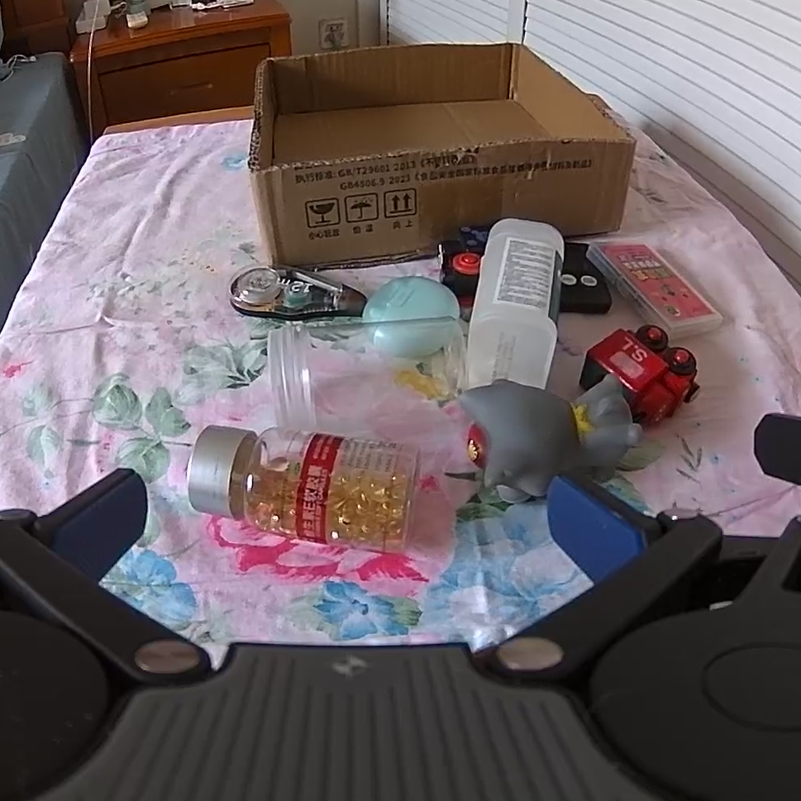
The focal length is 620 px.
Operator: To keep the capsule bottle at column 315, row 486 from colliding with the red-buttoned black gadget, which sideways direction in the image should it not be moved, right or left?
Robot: right
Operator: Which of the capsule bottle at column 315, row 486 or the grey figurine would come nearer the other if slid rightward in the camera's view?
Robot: the capsule bottle
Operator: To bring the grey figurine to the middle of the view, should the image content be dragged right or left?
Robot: left
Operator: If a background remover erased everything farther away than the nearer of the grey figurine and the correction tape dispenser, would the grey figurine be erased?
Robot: no
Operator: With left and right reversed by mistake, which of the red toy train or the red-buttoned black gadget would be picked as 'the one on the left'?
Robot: the red toy train
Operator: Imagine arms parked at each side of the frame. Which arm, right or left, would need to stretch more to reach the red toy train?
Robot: left
